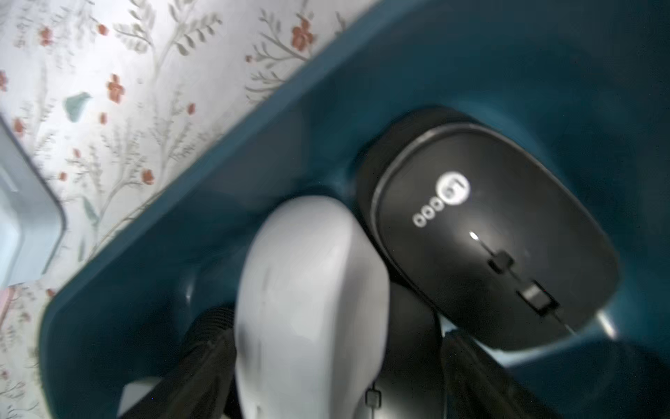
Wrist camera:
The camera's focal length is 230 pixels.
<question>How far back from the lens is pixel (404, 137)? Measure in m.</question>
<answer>0.080</answer>
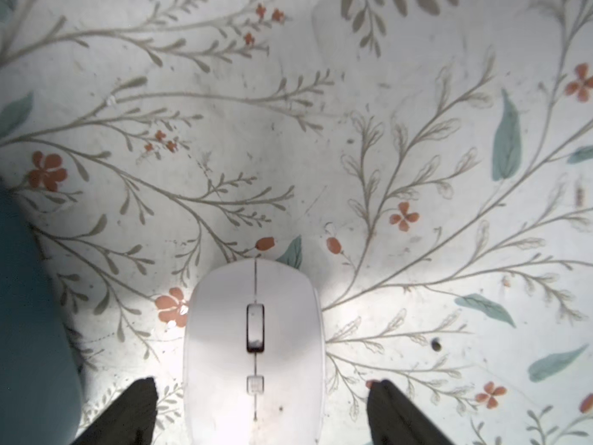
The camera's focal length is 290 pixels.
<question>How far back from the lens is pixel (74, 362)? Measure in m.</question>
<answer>0.115</answer>
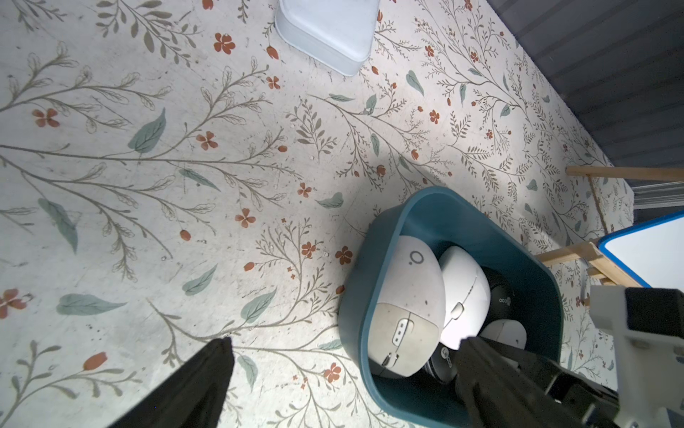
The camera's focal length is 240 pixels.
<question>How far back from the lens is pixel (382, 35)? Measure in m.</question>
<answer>0.274</answer>
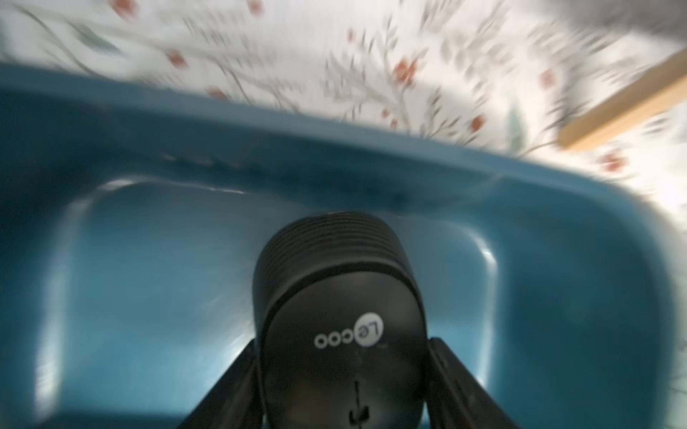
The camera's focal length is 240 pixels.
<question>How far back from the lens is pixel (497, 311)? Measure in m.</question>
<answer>0.121</answer>
